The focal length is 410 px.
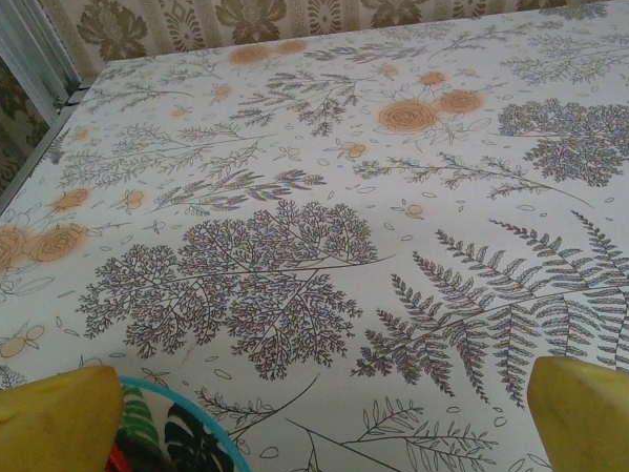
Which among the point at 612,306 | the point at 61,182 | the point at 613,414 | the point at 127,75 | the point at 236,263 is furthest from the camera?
the point at 127,75

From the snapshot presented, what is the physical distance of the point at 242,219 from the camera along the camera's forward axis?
0.790 feet

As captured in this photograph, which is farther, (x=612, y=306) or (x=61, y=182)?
(x=61, y=182)

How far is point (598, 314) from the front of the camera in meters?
0.176

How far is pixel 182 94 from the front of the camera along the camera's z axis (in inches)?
13.81

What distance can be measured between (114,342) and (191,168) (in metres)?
0.128

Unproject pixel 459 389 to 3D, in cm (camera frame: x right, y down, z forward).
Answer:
(5.8, 6.1, 16.2)

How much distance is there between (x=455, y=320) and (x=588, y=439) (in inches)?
4.28

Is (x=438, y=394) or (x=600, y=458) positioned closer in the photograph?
(x=600, y=458)

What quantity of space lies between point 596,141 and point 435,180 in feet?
0.349

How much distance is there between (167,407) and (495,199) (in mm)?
194

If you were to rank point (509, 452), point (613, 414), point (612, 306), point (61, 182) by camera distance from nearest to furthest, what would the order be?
point (613, 414) → point (509, 452) → point (612, 306) → point (61, 182)

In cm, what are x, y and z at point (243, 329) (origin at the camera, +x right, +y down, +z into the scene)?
(-3.3, 4.4, 19.2)

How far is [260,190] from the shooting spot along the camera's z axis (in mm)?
255

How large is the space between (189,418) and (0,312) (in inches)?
6.59

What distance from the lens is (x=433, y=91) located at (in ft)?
1.010

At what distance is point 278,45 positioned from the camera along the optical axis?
1.291ft

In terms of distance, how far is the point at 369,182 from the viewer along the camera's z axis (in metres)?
0.249

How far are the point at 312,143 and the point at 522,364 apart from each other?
0.185 metres

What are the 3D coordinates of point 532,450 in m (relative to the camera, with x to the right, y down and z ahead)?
(0.078, 0.077, 0.145)

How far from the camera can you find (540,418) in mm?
90

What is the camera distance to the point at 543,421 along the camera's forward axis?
8.9 cm

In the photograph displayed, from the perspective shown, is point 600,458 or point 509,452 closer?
point 600,458
